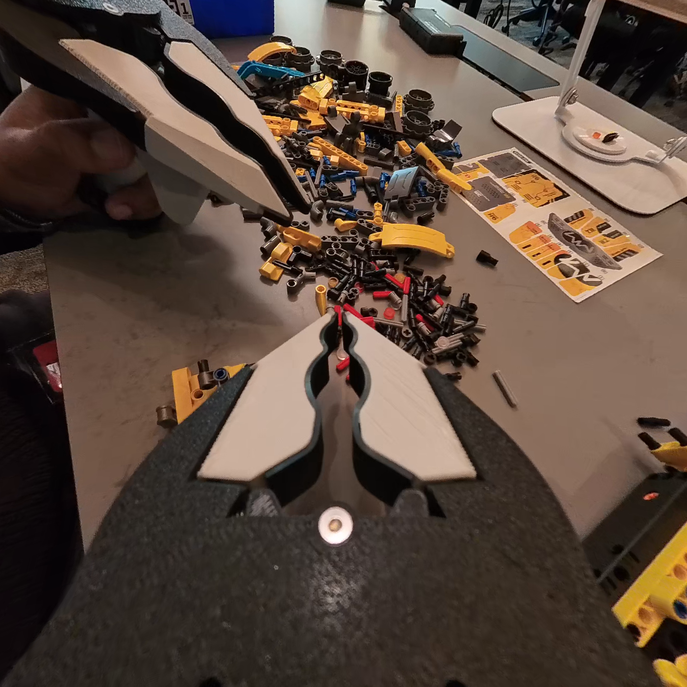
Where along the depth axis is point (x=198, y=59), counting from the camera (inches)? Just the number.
5.7
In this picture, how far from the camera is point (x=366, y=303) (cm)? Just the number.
21.0
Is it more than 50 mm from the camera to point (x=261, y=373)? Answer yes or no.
yes
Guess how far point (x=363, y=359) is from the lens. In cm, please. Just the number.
10.1
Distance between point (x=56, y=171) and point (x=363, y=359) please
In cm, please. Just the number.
20.4
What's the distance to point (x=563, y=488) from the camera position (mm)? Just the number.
160
